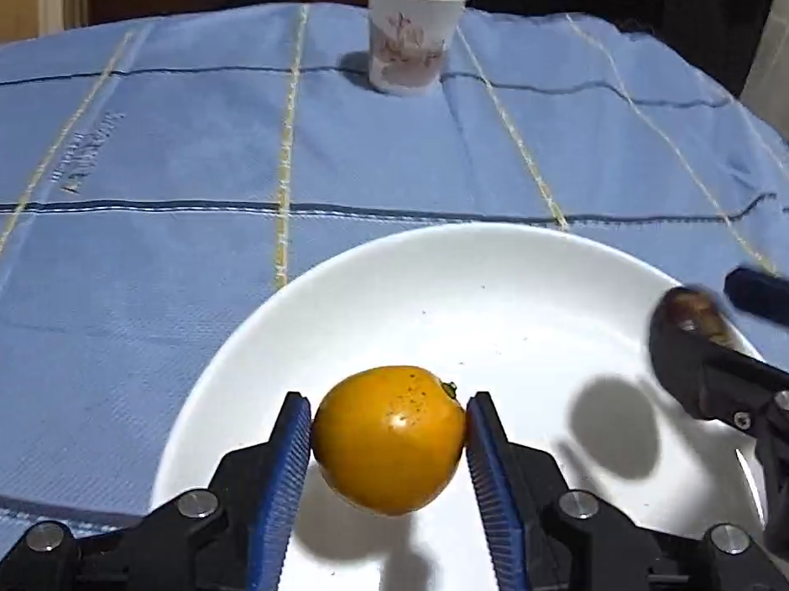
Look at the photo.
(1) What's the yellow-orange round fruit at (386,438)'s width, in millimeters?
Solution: Approx. 34 mm.
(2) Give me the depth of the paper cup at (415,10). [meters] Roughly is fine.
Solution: Approx. 0.31 m.
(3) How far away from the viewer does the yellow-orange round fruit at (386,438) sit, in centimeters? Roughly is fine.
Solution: Approx. 11 cm.
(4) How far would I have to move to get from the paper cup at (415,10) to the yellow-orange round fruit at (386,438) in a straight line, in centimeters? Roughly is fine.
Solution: Approx. 29 cm.
